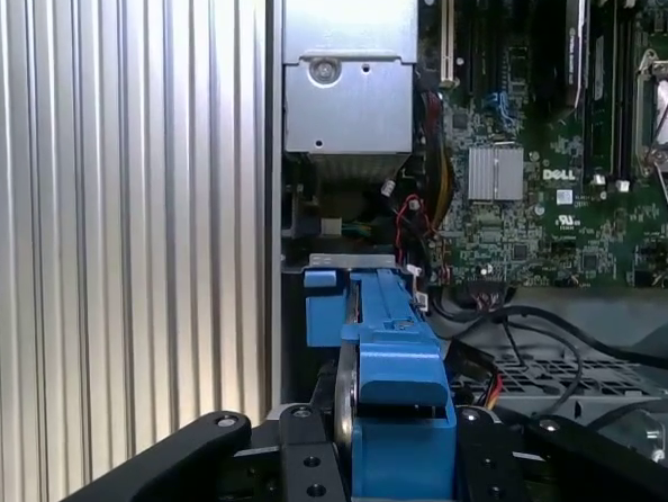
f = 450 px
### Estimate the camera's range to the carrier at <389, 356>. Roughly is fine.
Around 10 centimeters.

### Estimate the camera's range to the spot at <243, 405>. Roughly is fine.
Around 39 centimeters.

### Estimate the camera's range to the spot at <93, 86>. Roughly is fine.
Around 39 centimeters.

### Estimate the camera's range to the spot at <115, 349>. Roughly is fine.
Around 39 centimeters.

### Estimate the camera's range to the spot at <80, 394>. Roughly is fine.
Around 39 centimeters.

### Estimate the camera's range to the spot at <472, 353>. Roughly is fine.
Around 23 centimeters.

